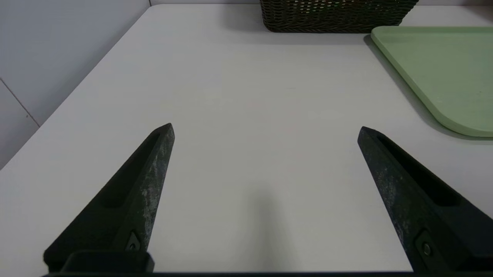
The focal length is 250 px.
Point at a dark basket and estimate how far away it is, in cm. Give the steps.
Location: (331, 17)
Edges: (262, 16), (404, 16)
Size in pixels = 404 − 262 = 142 px
True size ≈ 23.6 cm
Distance from the camera = focal length × true size ÷ size in pixels = 250 × 23.6 ÷ 142 = 41.5 cm
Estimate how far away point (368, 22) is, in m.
0.415
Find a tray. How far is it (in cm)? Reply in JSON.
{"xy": [443, 69], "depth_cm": 33.9}
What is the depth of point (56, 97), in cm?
30.2
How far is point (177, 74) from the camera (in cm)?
33.8
